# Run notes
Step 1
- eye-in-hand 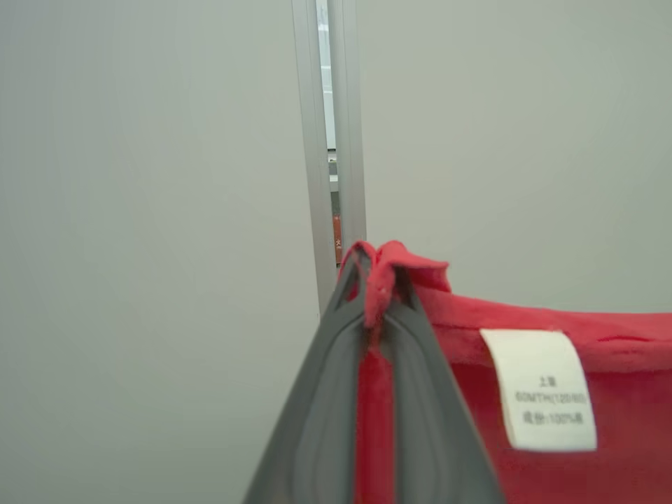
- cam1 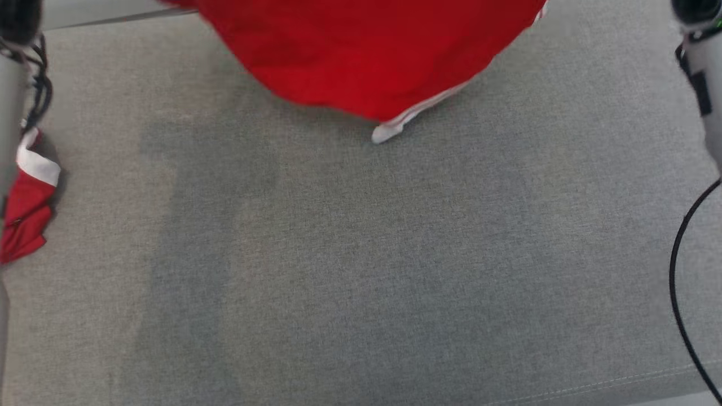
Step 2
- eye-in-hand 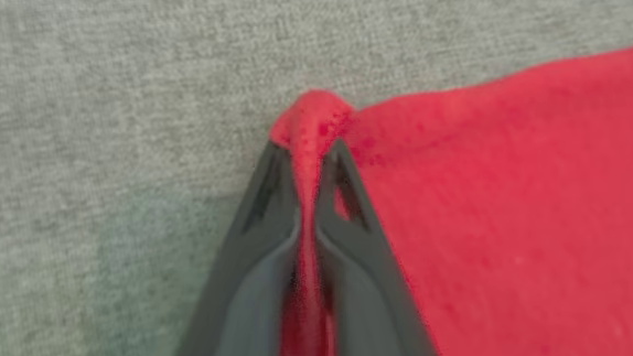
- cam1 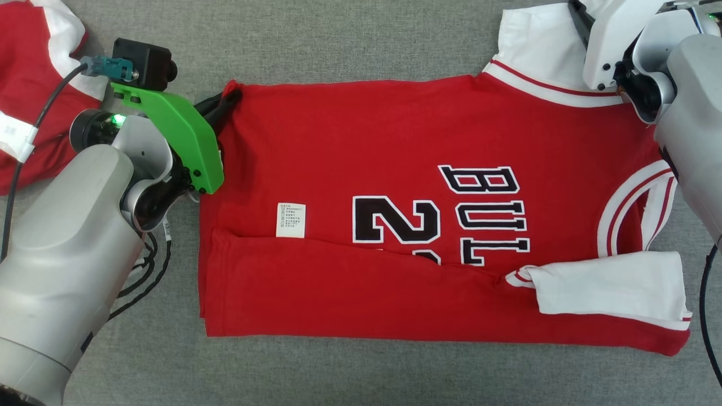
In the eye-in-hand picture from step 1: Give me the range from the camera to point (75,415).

Roughly 46.0cm.

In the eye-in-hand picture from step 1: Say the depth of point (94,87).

40.1cm from the camera.

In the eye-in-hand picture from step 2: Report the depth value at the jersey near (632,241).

10.9cm from the camera.

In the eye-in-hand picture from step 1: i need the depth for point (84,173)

That's 41.3cm.

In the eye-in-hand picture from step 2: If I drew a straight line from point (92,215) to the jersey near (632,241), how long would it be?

The distance is about 10.1cm.

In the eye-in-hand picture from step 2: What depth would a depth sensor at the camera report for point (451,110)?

10.4cm.

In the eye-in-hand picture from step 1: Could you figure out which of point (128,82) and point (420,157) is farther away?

Point (420,157), I'd say.

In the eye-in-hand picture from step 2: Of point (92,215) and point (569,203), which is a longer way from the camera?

Looks like point (569,203).

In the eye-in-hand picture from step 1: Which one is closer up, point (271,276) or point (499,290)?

point (271,276)

